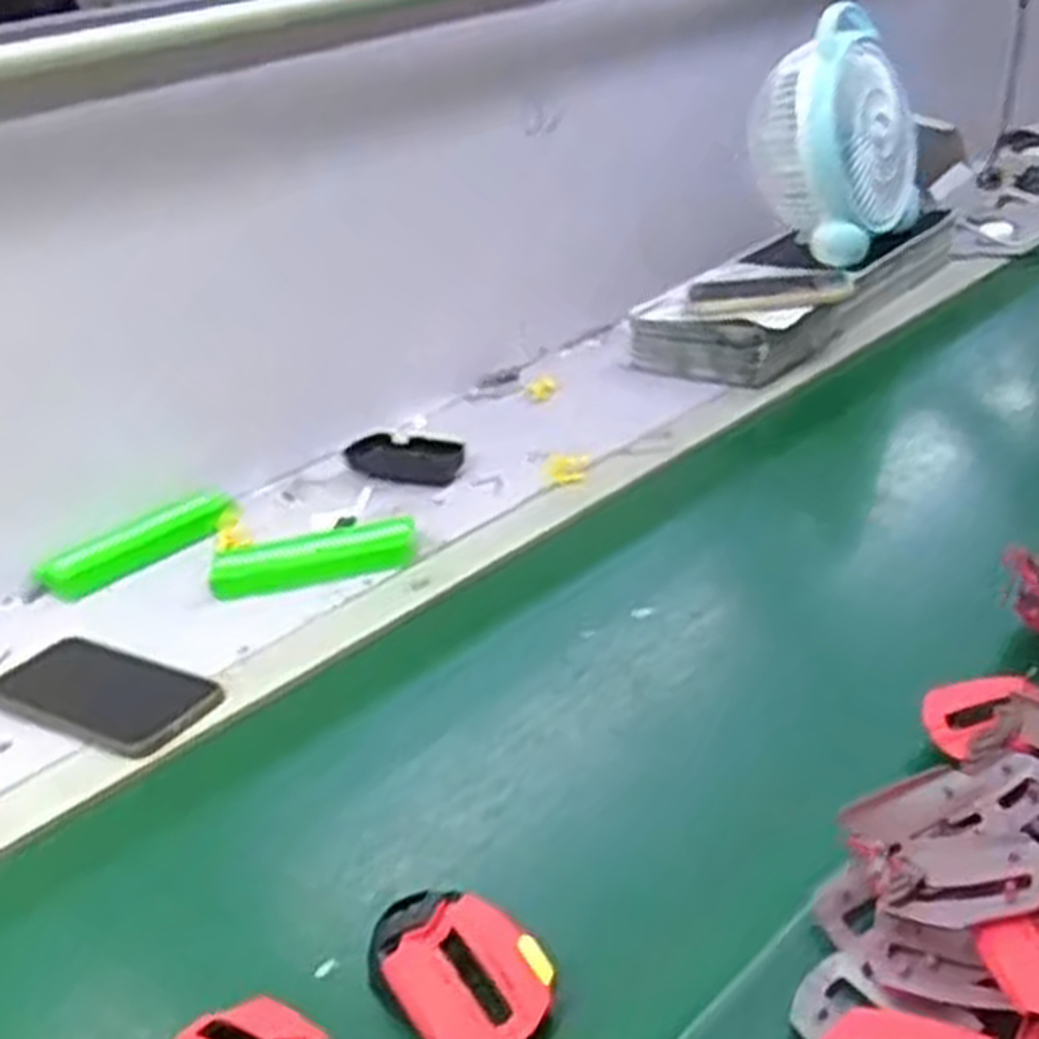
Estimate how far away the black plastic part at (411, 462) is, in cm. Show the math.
Opposite edges: (342, 452), (464, 464)
Real span ~ 11.1 cm
Span in pixels = sqrt((464 - 342)**2 + (464 - 452)**2) = 123 px
Focal length ~ 1260 px
Depth = focal length * real span / span in pixels = 1260 * 11.1 / 123 = 113.7 cm
